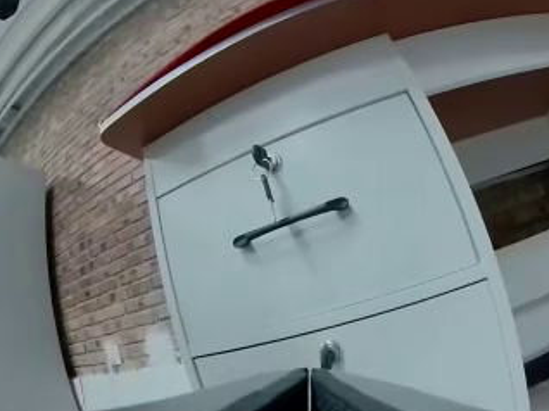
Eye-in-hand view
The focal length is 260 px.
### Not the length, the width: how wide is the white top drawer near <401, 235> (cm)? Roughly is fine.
18 centimetres

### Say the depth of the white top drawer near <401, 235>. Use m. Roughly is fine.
I'd say 0.22 metres.

